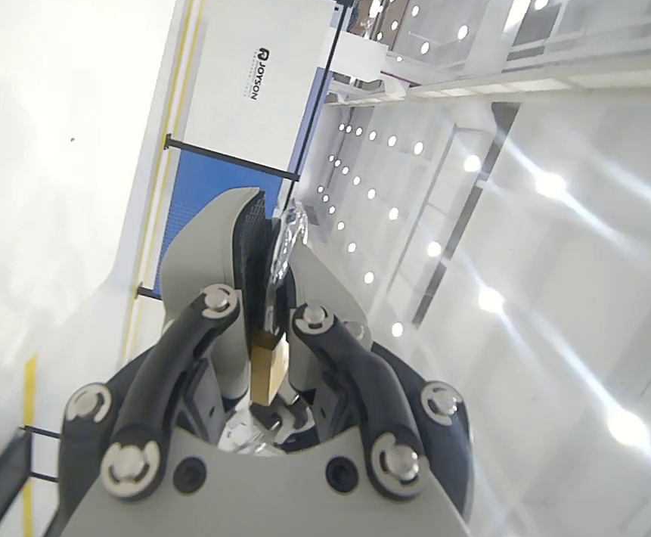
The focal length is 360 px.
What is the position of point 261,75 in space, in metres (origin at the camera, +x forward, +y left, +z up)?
(2.763, 0.507, 1.579)

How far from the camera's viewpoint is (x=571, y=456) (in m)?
7.05

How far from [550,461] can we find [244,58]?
8.44m

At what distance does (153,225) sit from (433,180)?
854.0 cm

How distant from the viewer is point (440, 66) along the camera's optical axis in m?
9.95

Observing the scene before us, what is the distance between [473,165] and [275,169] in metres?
7.70

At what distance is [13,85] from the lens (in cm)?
21.6

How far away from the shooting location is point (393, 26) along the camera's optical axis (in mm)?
11509

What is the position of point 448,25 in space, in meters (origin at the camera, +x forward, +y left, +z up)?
(9.857, -3.545, 6.857)

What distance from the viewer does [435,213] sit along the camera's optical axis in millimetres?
10029

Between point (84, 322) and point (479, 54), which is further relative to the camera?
point (479, 54)

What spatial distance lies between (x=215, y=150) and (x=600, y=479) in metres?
8.05

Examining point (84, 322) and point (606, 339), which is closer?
point (84, 322)

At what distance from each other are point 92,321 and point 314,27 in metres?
2.84

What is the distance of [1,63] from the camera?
197 mm

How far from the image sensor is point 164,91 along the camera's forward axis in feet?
8.18

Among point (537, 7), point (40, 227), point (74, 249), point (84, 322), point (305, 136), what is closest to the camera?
point (40, 227)

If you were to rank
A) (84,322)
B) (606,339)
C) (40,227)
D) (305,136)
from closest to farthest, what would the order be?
(40,227)
(84,322)
(305,136)
(606,339)

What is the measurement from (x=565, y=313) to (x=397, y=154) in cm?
618.0

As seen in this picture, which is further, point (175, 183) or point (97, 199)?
point (175, 183)

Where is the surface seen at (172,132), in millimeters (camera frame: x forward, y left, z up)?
(2934, 1337, 1189)

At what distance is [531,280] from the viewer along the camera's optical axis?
7965mm

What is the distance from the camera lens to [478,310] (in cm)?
878.4
